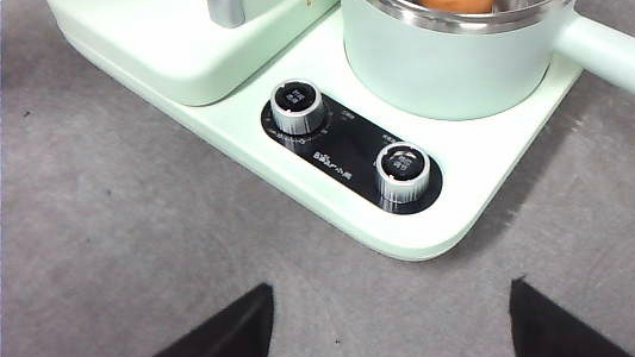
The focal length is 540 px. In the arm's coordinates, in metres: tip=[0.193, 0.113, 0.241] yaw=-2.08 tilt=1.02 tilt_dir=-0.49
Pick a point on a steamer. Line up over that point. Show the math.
Steamer: pixel (441, 66)
Going straight down, the gripper lands: below the image
Offset right in the image ≈ 0.027 m
Offset up in the image ≈ 0.196 m
Image right, in the arm's axes = (cos(yaw), sin(yaw)) = (cos(-2.08), sin(-2.08)) = (-0.487, -0.873)
Image up, in the arm's axes = (-sin(yaw), cos(yaw)) = (0.873, -0.487)
Move = offset right * image right + offset up * image up = 0.027 * (-0.487, -0.873) + 0.196 * (0.873, -0.487) = (0.158, -0.119) m
Goal = tip + move = (0.193, 0.113) + (0.158, -0.119) = (0.351, -0.006) m
Length of the move = sqrt(0.158^2 + (-0.119)^2) = 0.198 m
Already lined up (within 0.02 m)? 0.198 >= 0.02, so no
